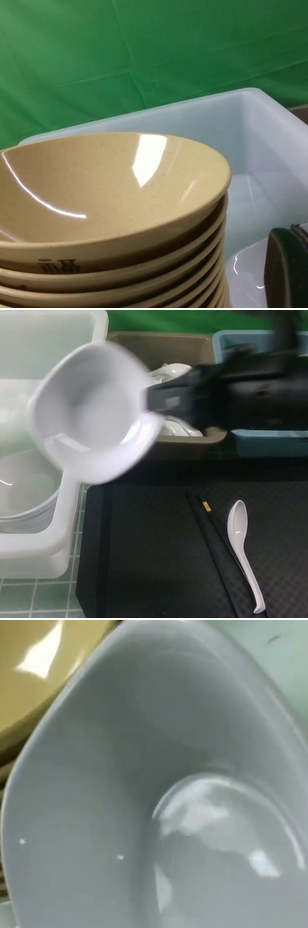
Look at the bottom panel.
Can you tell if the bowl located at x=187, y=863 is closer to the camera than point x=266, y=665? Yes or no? yes
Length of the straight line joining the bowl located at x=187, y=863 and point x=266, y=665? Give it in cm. Around 42.7 cm.
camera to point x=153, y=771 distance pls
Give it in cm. 18.5 cm from the camera.
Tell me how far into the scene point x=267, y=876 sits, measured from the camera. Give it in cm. Looks like 16.2 cm.
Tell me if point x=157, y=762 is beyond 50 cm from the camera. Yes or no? no
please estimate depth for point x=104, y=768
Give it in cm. Around 19.0 cm.
